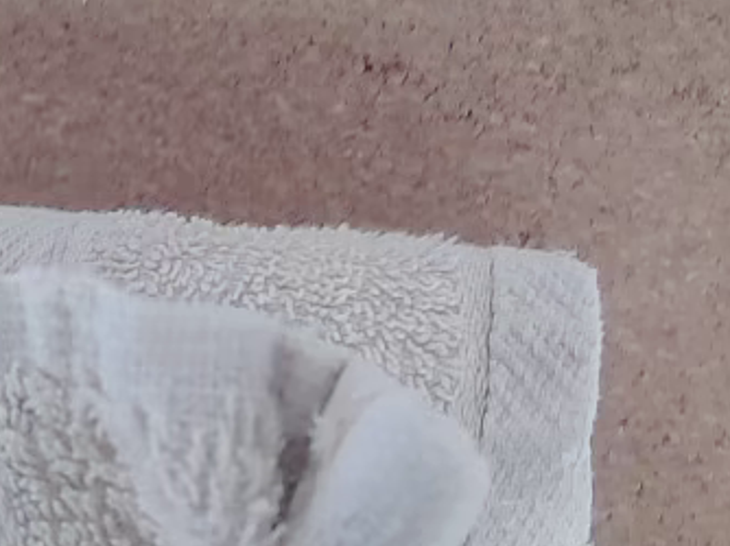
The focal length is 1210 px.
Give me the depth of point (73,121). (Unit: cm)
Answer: About 18.2 centimeters.
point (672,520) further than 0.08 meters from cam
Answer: Yes.
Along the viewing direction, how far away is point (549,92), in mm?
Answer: I'd say 185 millimeters.
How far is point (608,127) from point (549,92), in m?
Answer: About 0.011 meters, straight-line.
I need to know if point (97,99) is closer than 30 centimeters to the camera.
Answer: Yes.
